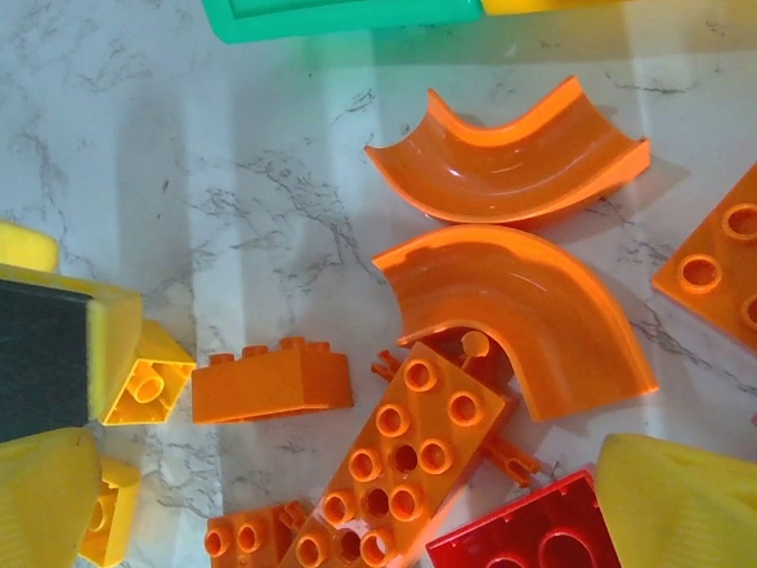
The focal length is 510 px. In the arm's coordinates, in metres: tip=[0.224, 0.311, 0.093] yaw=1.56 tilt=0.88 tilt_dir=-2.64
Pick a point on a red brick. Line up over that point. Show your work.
Red brick: at (532, 536)
Where the gripper would land: (455, 447)
Offset right in the picture ≈ 0.018 m
Offset up in the picture ≈ -0.021 m
Picture right, in the arm's axes = (cos(yaw), sin(yaw)) = (cos(1.56), sin(1.56)) = (0.011, 1.000)
Picture up, in the arm's axes = (-sin(yaw), cos(yaw)) = (-1.000, 0.011)
Move = offset right × picture right + offset up × picture up = 0.018 × (0.011, 1.000) + (-0.021) × (-1.000, 0.011) = (0.021, 0.018) m
Goal = tip + move = (0.224, 0.311) + (0.021, 0.018) = (0.245, 0.329) m
Length of the move = √(0.021² + 0.018²) = 0.028 m
Lined up before moving (within 0.02 m)? 0.028 ≥ 0.02, so no
